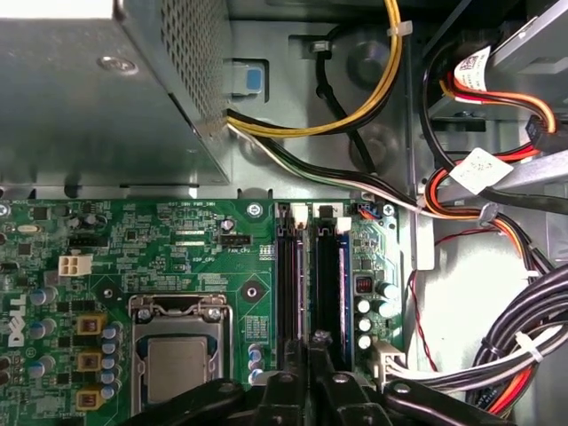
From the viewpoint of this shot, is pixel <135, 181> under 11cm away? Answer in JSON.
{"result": false}
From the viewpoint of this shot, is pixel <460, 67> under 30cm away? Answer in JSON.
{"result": true}
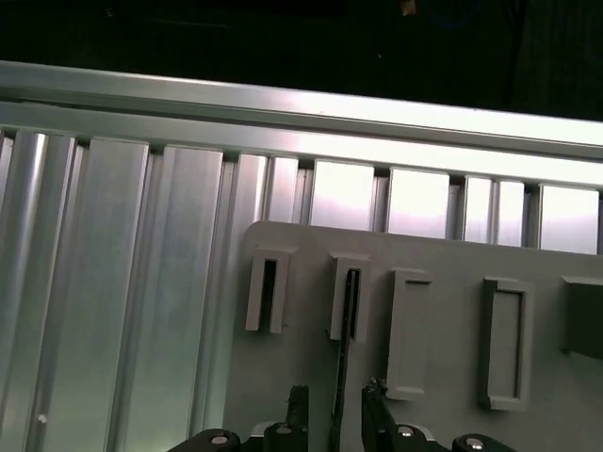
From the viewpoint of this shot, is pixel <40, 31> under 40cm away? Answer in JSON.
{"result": false}
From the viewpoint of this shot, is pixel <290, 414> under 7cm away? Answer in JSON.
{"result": false}
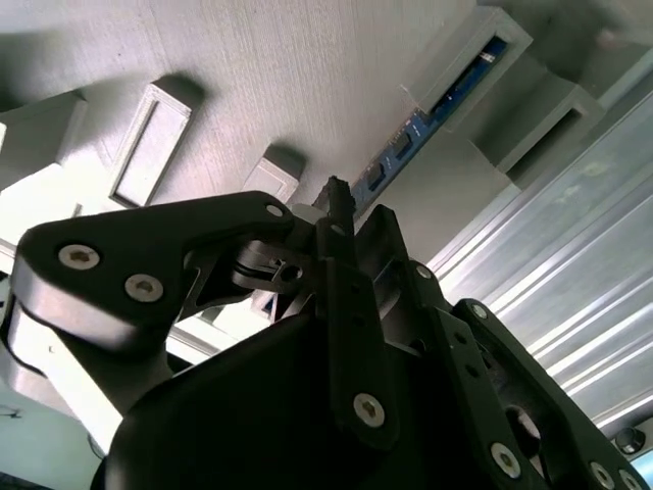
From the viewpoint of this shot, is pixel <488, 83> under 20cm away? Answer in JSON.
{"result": true}
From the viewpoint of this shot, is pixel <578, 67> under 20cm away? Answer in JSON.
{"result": true}
